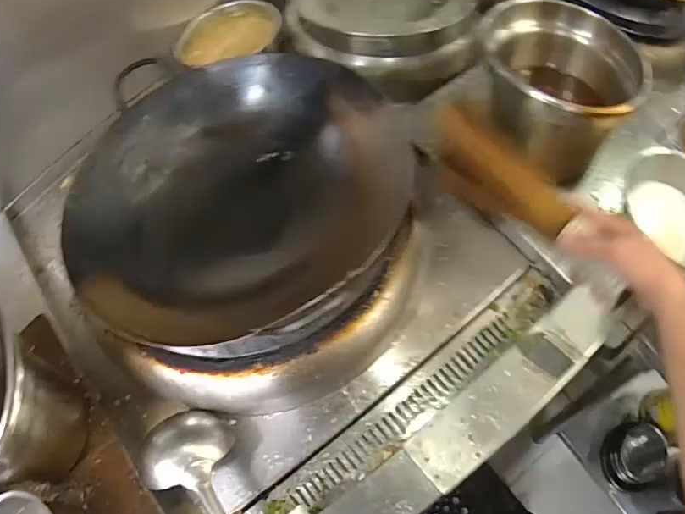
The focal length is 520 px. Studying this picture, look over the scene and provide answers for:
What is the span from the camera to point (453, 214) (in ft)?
2.53

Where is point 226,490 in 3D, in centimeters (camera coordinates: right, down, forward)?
(-15.6, 31.4, 64.1)

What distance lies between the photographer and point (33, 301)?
0.74m

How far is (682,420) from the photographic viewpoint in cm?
35.9

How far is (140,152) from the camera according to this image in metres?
0.69

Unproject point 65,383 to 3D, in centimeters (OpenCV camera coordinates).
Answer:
(-40.0, 17.2, 65.7)

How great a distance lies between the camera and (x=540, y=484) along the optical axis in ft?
3.67

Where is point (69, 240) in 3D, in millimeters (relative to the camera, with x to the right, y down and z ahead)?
(-336, -32, 587)

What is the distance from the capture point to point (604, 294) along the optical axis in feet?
1.54

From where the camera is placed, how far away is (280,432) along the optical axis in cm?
66.9

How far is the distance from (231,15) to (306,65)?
0.33 m

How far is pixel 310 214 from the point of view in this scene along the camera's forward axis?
2.342 ft

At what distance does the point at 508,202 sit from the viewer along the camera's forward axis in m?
0.56

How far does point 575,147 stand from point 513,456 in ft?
2.91
